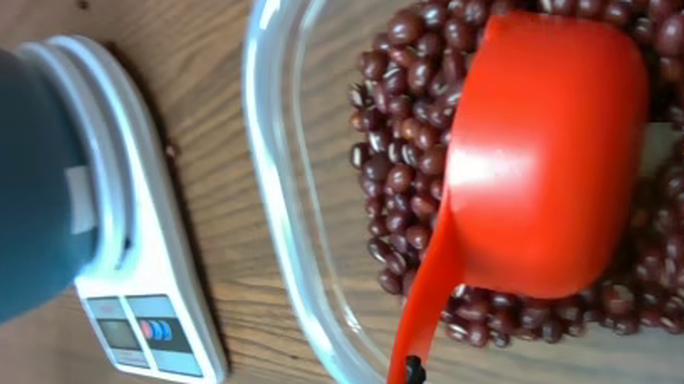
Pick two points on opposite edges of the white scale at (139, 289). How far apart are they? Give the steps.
True span ≈ 21.2 cm
Edge pixels: (64, 38), (168, 379)
Span in the image = √((168 - 64)² + (379 - 38)²) = 357 px
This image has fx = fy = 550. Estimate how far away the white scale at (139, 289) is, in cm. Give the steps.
Depth = focal length × true span / span in the image = 550 × 21.2 / 357 = 32.7 cm
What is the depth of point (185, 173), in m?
0.30
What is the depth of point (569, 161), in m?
0.10
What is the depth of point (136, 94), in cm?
29.6
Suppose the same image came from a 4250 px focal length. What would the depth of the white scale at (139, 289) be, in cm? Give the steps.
Depth = focal length × true span / span in the image = 4250 × 21.2 / 357 = 252.4 cm
